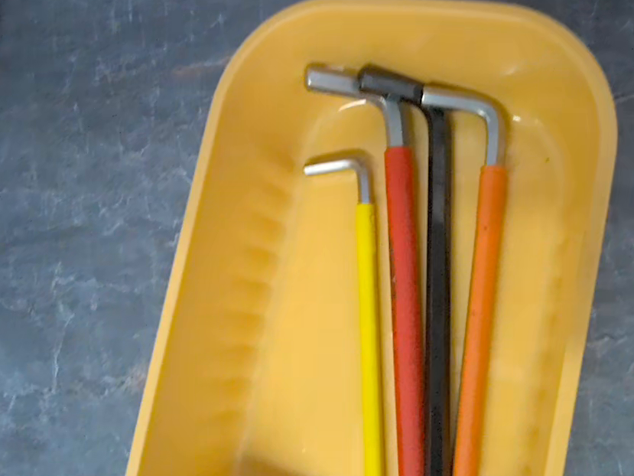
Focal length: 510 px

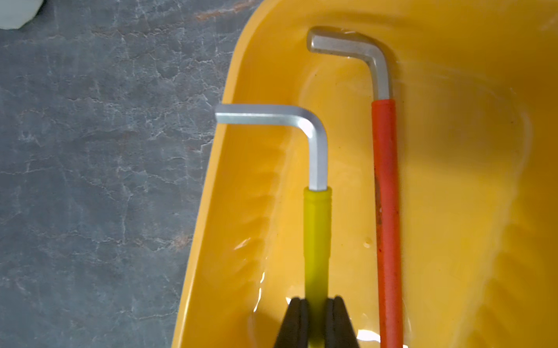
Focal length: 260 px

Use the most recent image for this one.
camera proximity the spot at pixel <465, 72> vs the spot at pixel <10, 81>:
spot at pixel <465, 72>
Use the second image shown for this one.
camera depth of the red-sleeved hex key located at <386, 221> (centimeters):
15
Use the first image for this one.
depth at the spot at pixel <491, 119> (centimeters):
23
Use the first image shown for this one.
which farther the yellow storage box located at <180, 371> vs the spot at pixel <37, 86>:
spot at pixel <37, 86>
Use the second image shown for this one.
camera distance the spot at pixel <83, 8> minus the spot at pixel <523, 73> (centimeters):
14
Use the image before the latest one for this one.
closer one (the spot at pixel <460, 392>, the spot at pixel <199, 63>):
spot at pixel <460, 392>
